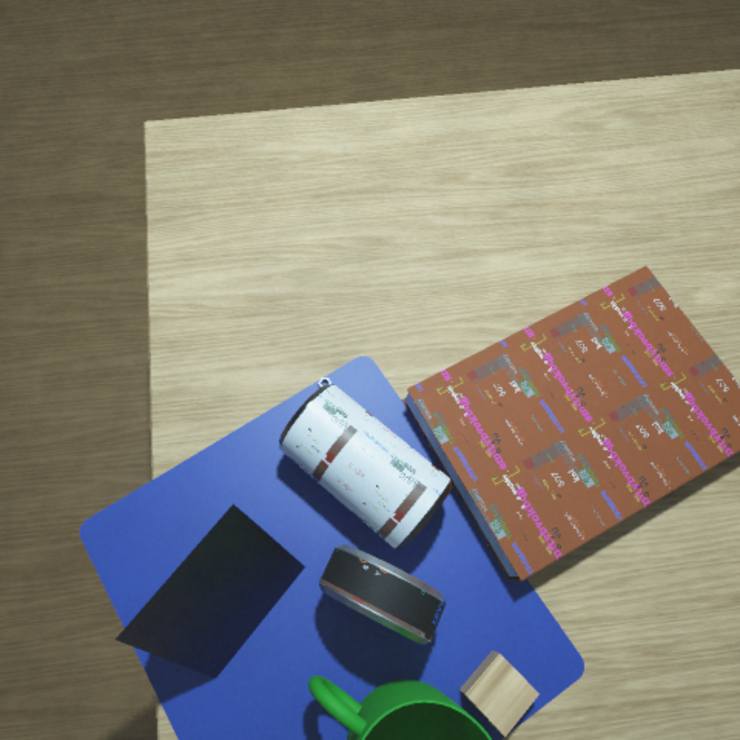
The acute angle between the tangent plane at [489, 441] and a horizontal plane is 0°.
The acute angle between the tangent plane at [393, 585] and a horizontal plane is 2°.
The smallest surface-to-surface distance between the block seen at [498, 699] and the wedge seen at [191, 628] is 14.1cm.
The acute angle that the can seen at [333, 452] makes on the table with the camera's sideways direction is 39°.
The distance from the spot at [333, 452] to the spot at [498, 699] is 20.6cm.
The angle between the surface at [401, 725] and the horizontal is 0°.
